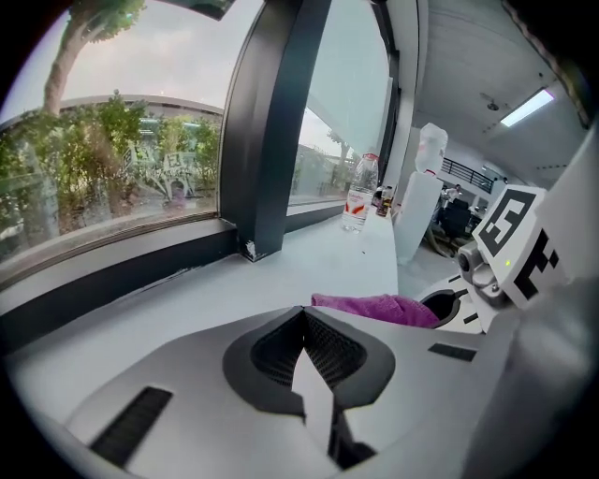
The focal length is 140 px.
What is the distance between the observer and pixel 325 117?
43.7 centimetres

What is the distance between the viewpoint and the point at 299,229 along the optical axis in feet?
1.365

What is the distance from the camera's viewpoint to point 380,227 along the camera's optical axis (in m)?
0.665

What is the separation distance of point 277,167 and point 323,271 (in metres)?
0.195

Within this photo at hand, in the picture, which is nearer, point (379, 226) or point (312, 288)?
point (312, 288)

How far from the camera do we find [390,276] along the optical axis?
283 mm

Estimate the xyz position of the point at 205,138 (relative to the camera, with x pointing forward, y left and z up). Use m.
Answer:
(0.194, 0.169, 0.177)

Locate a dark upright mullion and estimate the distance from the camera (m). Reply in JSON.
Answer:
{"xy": [281, 122], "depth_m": 0.163}

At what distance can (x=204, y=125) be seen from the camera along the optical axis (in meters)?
0.181

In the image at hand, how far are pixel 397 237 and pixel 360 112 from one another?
1.108 meters

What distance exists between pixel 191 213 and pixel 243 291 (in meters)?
0.182

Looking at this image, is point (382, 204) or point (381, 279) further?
point (382, 204)

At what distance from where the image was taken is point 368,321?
0.072 m

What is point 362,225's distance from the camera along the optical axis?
19.68 inches

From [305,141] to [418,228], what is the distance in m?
1.323

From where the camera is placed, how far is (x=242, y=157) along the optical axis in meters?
0.186

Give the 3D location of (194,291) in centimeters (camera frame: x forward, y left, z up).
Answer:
(15.5, 14.0, -7.1)

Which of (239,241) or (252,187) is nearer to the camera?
(252,187)
